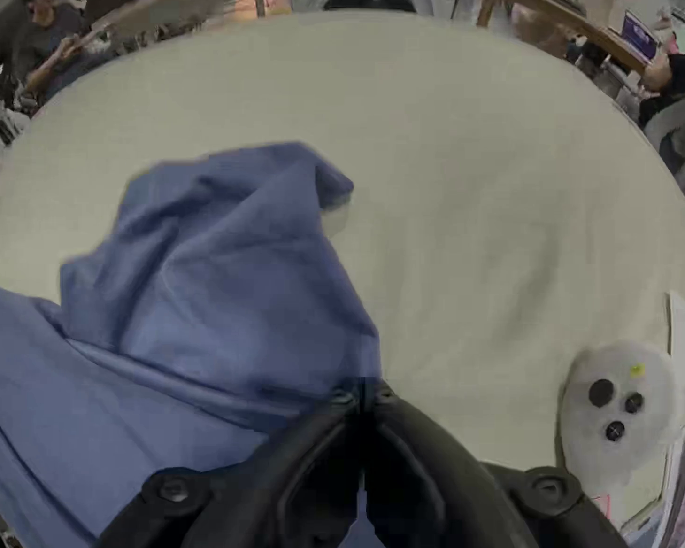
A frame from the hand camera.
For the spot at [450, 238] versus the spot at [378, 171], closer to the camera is the spot at [450, 238].
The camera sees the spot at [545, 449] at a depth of 89 mm.
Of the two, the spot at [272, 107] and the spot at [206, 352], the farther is the spot at [272, 107].
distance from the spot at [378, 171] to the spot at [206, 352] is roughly 144 mm
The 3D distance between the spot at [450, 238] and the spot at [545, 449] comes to 128 mm.
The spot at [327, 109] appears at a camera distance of 199 mm.
